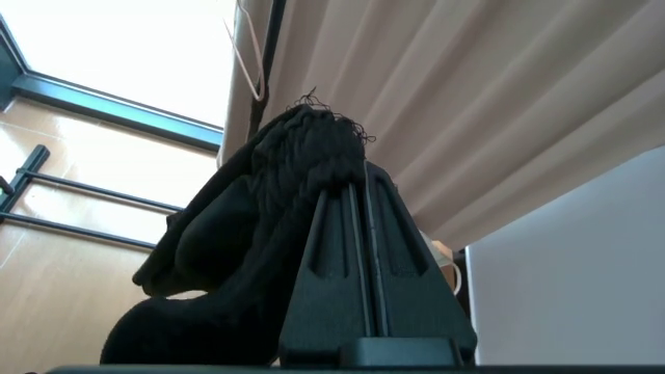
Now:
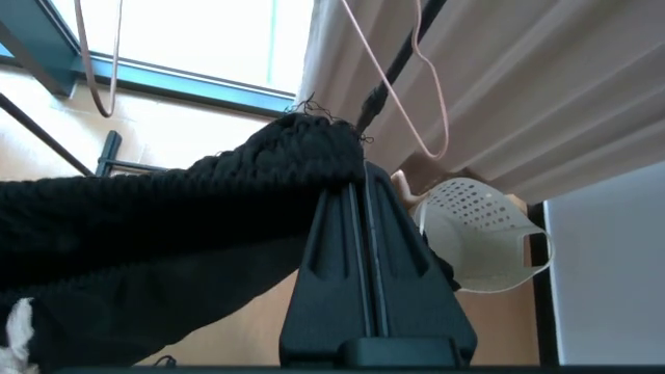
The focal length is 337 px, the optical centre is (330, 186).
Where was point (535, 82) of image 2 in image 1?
[420, 111]
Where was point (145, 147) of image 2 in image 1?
[74, 164]
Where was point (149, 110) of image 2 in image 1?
[85, 131]
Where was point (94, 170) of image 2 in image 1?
[9, 180]
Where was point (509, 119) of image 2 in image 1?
[409, 150]
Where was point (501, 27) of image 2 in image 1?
[381, 58]
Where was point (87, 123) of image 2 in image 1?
[16, 135]
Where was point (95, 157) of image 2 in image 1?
[14, 168]
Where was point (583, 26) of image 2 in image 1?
[441, 58]
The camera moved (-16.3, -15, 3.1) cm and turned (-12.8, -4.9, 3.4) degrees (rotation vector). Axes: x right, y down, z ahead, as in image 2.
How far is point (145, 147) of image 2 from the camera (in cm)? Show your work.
Match in image 1: (74, 164)
Lens distortion: small
Corrected for the turn = (74, 164) rotated by (12.8, 4.9, -3.4) degrees = (106, 104)
Parallax in y = 104 - 147 = -43 px
Pixels from centre = 104 - 186 = -82 px
Depth = (focal length × move down - pixels from centre × move ahead) / parallax = (337 × (-15) - (-82) × 3.1) / (-43) = (-5055 - (-254.2)) / (-43) = -4800.8 / (-43) = 111.6 cm
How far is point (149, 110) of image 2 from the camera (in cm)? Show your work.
Match in image 1: (85, 131)
Lens distortion: small
Corrected for the turn = (85, 131) rotated by (12.8, 4.9, -3.4) degrees = (109, 69)
Parallax in y = 69 - 110 = -41 px
Pixels from centre = 69 - 186 = -117 px
Depth = (focal length × move down - pixels from centre × move ahead) / parallax = (337 × (-15) - (-117) × 3.1) / (-41) = (-5055 - (-362.7)) / (-41) = -4692.3 / (-41) = 114.4 cm
